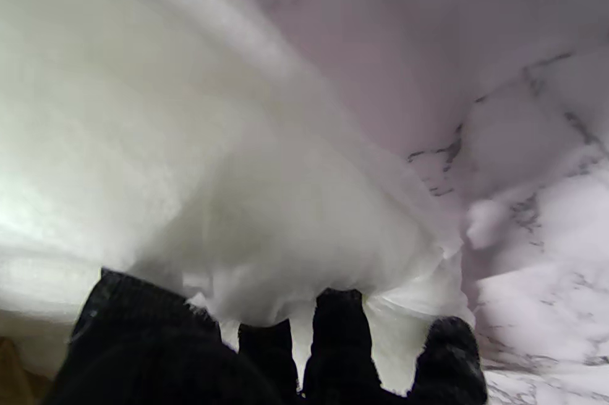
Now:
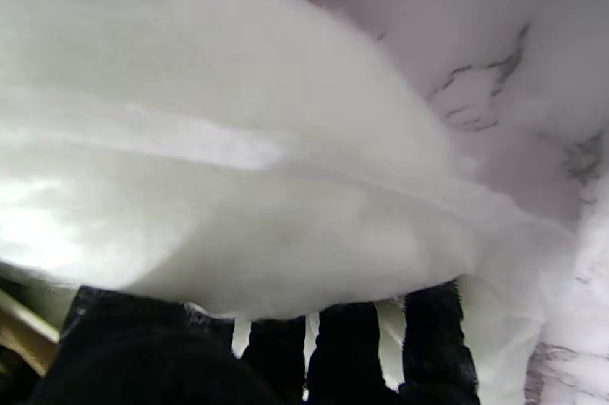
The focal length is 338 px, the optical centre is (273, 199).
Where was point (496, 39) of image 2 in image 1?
[439, 133]
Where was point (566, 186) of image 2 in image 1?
[517, 233]
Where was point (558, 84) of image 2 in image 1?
[493, 162]
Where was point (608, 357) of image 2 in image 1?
[584, 362]
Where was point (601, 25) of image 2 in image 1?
[517, 122]
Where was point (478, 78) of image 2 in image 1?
[430, 159]
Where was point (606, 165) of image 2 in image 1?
[544, 217]
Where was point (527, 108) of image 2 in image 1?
[474, 179]
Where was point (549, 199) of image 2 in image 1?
[505, 243]
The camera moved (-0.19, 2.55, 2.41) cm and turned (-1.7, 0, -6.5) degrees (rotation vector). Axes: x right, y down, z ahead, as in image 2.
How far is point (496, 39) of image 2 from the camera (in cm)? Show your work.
Same point in image 1: (439, 133)
Lens distortion: small
Corrected for the turn = (439, 133) rotated by (1.7, 0, 6.5) degrees = (447, 142)
Parallax in y = 142 - 39 = 103 px
Pixels from centre = 142 - 199 = -57 px
Depth = (focal length · move down - pixels from centre · move ahead) / parallax = (338 · 2.55 - (-57) · 2.41) / 103 = (861.9 - (-137.37)) / 103 = 999.27 / 103 = 9.7 cm
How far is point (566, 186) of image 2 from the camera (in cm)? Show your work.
Same point in image 1: (517, 233)
Lens distortion: small
Corrected for the turn = (517, 233) rotated by (1.7, 0, 6.5) degrees = (511, 250)
Parallax in y = 250 - 186 = 64 px
Pixels from centre = 250 - 199 = 51 px
Depth = (focal length · move down - pixels from centre · move ahead) / parallax = (338 · 2.55 - 51 · 2.41) / 64 = (861.9 - 122.91) / 64 = 738.99 / 64 = 11.5 cm
